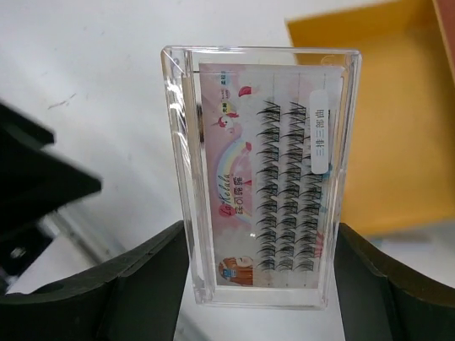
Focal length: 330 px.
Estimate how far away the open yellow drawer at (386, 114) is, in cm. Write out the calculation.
Real size ≈ 18.8 cm
Opposite edges: (358, 7), (415, 222)
Size in pixels = √((415 - 358)² + (222 - 7)²) = 222 px
Distance from the camera = focal length × real size / size in pixels = 330 × 18.8 / 222 = 27.9 cm
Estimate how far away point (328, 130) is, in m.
0.120
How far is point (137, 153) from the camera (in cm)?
41.2
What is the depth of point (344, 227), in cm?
13.3
